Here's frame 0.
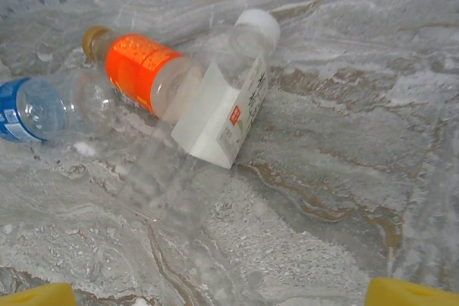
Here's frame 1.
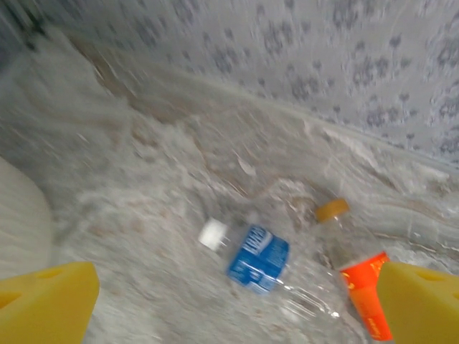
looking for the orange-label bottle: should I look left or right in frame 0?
Left.
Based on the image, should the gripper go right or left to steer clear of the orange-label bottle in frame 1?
Left.
